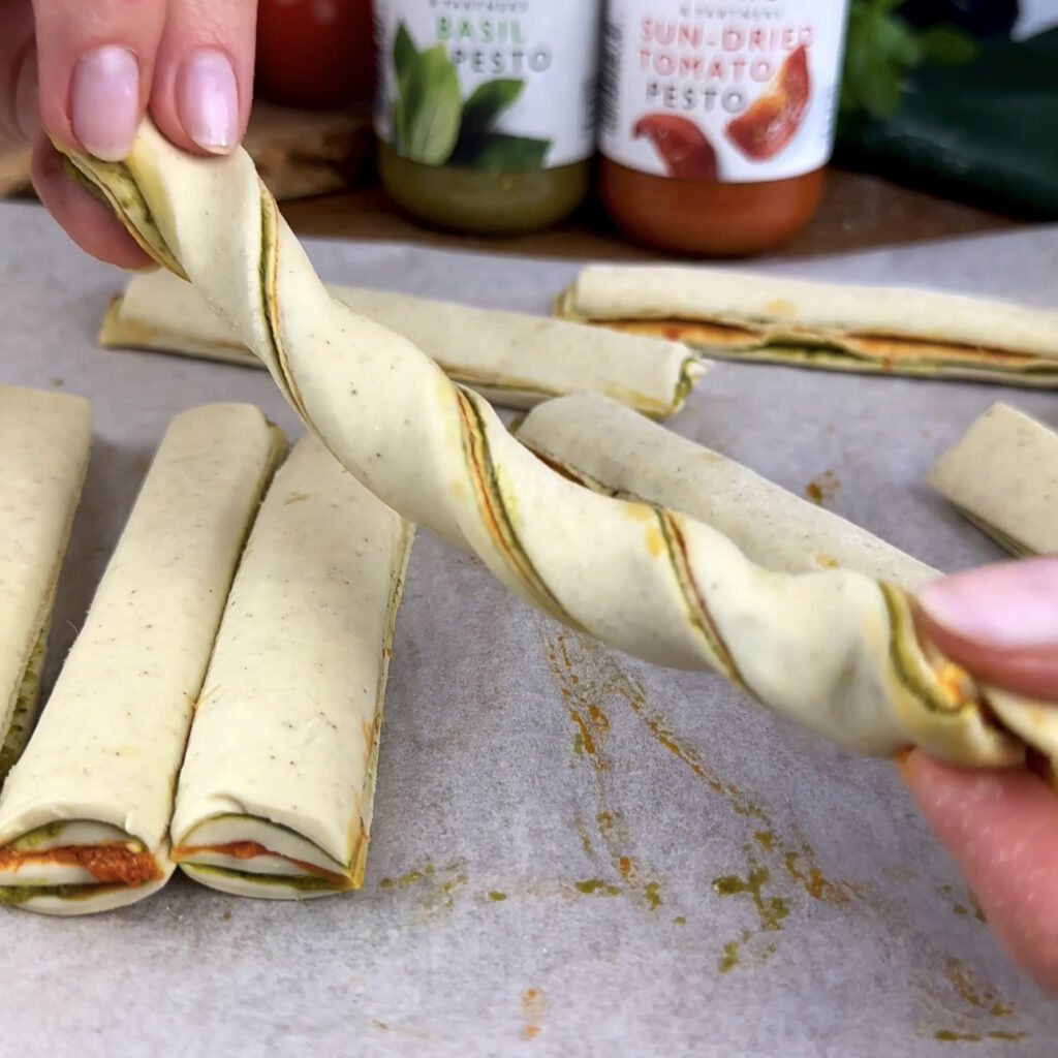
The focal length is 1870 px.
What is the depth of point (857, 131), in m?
0.556
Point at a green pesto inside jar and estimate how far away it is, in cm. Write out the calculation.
Location: (483, 194)
Edge pixels: (383, 186), (582, 201)
Apparent size = √((582 - 383)² + (201 - 186)²) = 200 px
Real size ≈ 5.4 cm
Depth = focal length × real size / apparent size = 1870 × 5.4 / 200 = 50.5 cm
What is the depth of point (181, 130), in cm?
33.9
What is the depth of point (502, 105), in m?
0.476
